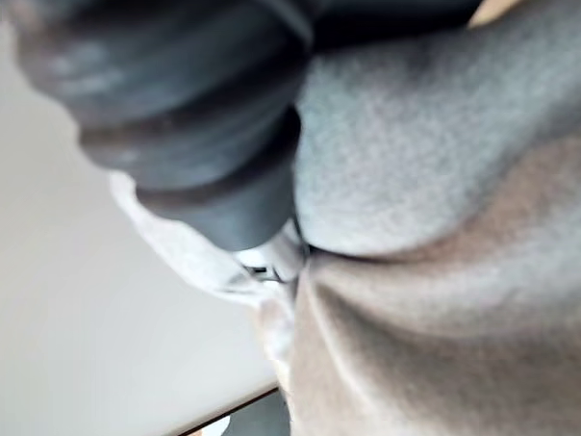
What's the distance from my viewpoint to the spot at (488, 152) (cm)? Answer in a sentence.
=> The depth of the spot at (488, 152) is 8.0 cm.
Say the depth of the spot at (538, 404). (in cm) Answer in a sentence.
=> In this image, the depth of the spot at (538, 404) is roughly 7.4 cm.
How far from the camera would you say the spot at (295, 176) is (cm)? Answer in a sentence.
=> From where the picture was taken, the spot at (295, 176) is about 7.7 cm away.
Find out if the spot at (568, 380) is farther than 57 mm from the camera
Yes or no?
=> Yes.
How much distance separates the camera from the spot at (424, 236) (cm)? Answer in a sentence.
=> The depth of the spot at (424, 236) is 7.9 cm.
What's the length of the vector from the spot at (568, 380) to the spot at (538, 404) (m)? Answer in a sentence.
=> The real-world distance between the spot at (568, 380) and the spot at (538, 404) is approximately 0.011 m.
